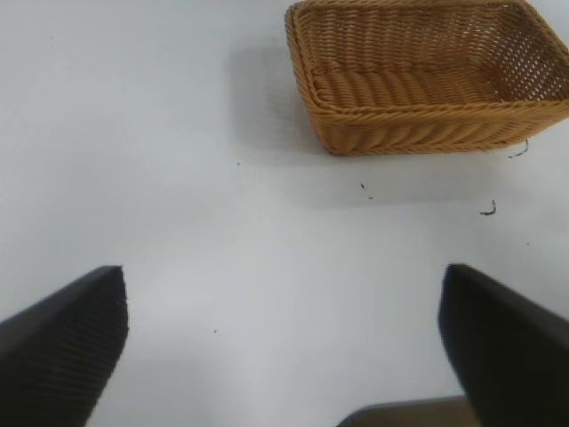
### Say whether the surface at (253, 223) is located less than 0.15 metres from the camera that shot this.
No.

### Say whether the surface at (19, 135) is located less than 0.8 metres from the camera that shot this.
Yes.

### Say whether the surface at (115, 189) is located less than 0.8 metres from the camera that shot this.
Yes.

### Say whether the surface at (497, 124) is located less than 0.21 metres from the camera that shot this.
No.

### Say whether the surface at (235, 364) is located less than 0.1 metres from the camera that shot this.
No.

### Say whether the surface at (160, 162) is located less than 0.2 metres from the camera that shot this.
No.

